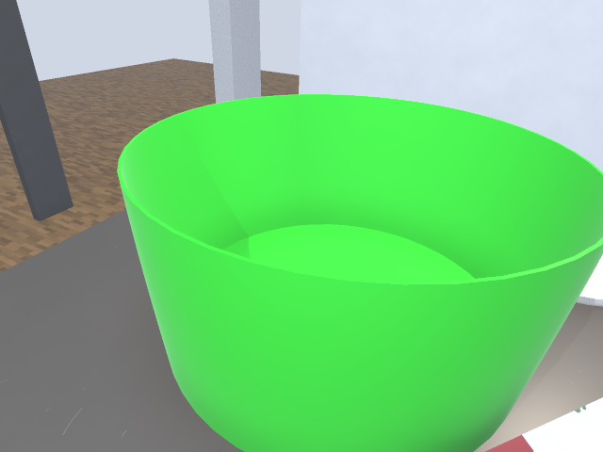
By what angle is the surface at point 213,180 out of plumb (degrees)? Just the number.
3
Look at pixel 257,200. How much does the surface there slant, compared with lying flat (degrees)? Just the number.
86
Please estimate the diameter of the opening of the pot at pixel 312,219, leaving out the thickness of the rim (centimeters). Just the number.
24.1
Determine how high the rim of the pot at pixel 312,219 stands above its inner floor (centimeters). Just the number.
11.6
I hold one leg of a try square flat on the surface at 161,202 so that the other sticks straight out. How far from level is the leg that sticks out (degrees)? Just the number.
3
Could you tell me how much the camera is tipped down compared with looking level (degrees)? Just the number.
30
